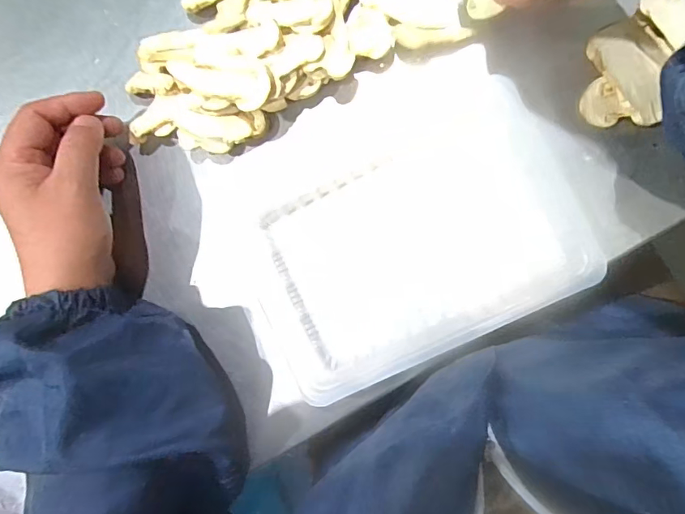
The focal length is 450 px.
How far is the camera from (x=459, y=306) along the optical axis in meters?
0.301

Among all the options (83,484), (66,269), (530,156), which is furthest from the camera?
(530,156)

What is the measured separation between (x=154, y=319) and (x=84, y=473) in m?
0.091

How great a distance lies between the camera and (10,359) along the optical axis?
241 mm

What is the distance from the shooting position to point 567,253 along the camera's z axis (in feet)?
0.973

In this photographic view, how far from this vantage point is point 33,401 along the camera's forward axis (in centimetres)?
25.0

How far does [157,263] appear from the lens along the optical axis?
0.341m

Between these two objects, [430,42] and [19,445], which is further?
[430,42]

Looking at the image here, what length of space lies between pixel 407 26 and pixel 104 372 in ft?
0.949

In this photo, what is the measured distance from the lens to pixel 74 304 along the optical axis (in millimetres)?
272

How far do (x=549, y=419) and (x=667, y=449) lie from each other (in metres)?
0.041

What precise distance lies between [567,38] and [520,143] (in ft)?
0.243

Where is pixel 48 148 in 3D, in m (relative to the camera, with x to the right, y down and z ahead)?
(-0.192, -0.070, 0.295)

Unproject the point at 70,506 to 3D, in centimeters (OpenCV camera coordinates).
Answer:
(-15.0, 13.8, 25.1)

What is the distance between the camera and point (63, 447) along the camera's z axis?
0.249 metres

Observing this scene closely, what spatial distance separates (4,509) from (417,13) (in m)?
0.480

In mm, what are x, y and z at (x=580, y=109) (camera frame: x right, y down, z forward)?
(159, -98, 300)

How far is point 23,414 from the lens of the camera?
0.839ft

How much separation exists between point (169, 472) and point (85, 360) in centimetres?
8.2

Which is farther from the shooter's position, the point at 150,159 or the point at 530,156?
the point at 150,159

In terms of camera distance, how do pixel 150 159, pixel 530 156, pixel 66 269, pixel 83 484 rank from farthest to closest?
pixel 150 159, pixel 530 156, pixel 66 269, pixel 83 484

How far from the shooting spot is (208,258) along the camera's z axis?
1.081 ft

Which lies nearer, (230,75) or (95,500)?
(95,500)
